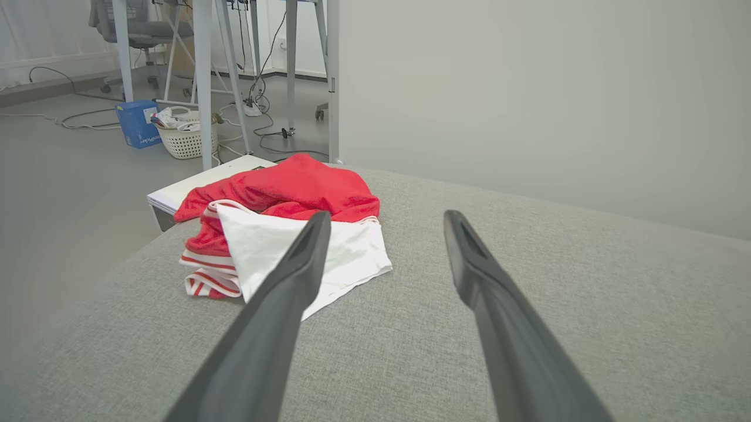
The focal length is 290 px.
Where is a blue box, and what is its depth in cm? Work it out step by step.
Location: (134, 112)
Edges: (135, 101), (142, 148)
Apparent span = √((142 - 135)² + (148 - 101)²) = 48 px
Physical span ≈ 22.2 cm
Distance = focal length · physical span / apparent span = 290 · 22.2 / 48 = 134.1 cm
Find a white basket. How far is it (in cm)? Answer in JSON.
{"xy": [181, 141], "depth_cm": 122.9}
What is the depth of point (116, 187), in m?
1.086
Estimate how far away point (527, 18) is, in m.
0.503
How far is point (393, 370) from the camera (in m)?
0.202
